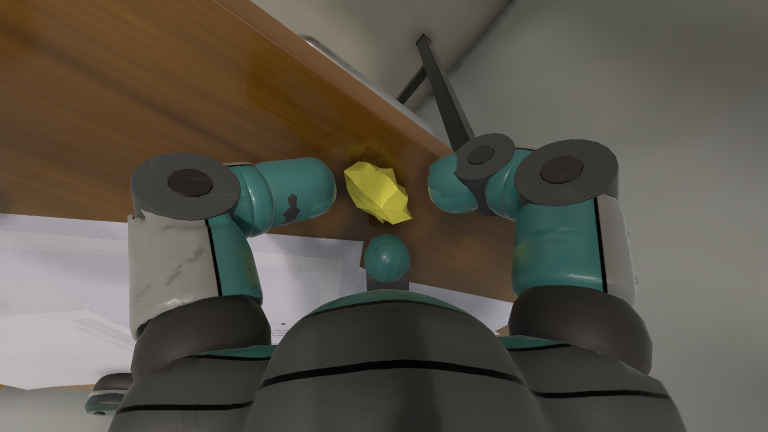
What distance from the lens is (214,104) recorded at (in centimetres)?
10.2

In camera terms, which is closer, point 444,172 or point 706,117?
point 444,172

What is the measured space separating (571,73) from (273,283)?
0.542 metres

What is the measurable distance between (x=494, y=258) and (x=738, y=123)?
308 millimetres

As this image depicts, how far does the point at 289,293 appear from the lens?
0.204 metres

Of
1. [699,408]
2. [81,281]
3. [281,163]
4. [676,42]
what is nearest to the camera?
[281,163]

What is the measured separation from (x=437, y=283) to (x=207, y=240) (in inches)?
6.65

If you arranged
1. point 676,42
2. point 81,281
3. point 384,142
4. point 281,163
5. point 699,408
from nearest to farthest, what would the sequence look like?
point 281,163
point 384,142
point 81,281
point 699,408
point 676,42

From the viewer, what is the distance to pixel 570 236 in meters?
0.060

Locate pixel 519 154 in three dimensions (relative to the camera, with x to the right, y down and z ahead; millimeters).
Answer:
(40, -18, 83)

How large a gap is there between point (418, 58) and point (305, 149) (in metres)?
0.793

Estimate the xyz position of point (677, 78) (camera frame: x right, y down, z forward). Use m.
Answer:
(0.346, -0.162, 0.327)

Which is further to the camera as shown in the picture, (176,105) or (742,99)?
(742,99)

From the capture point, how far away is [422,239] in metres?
0.165

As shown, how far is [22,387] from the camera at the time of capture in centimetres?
38.0

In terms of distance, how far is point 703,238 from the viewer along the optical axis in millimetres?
257

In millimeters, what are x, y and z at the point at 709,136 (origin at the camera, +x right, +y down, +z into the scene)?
(331, -81, 282)

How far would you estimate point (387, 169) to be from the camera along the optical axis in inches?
4.72

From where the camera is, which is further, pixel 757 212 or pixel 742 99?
pixel 742 99

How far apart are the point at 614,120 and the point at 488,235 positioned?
345 mm

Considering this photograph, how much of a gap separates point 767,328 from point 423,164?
0.306 m

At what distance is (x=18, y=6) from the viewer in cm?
7.9

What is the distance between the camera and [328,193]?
99mm
